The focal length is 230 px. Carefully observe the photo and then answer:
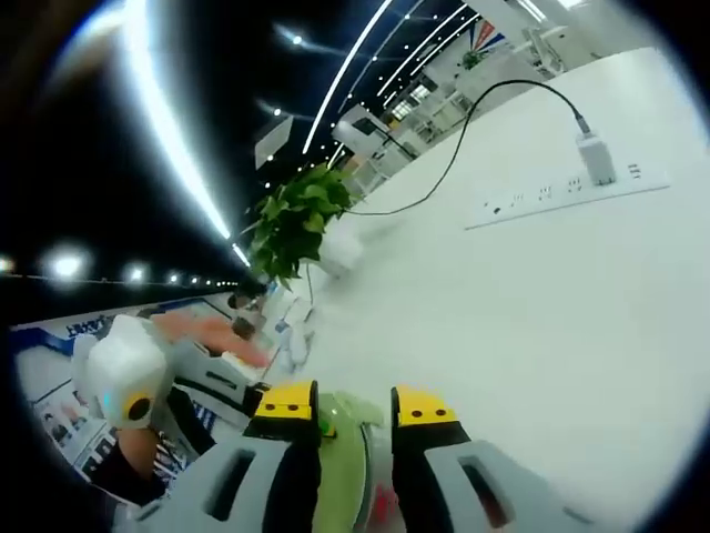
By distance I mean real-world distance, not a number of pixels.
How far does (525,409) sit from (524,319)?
75mm

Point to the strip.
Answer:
(566, 189)

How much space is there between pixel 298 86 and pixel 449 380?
424.5 centimetres

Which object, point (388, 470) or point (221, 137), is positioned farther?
point (221, 137)

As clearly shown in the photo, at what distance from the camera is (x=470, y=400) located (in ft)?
0.50

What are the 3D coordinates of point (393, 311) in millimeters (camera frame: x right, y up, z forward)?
(38, -54, 341)

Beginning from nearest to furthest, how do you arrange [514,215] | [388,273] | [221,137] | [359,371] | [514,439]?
1. [514,439]
2. [514,215]
3. [359,371]
4. [388,273]
5. [221,137]

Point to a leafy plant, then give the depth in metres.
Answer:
(294, 222), 0.535 metres

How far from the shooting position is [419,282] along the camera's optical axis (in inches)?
13.05

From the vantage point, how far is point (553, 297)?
14.4 centimetres

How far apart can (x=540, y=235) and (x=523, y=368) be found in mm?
135

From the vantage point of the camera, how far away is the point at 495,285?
8.21 inches

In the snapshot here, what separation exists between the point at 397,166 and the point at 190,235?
406.2cm

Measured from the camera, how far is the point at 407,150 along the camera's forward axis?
3.76m

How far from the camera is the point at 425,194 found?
22.02 inches

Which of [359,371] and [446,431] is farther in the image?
[359,371]

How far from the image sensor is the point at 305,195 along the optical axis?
508 mm

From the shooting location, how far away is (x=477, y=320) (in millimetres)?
202

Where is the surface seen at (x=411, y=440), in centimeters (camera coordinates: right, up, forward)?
(1.4, -5.4, 6.2)
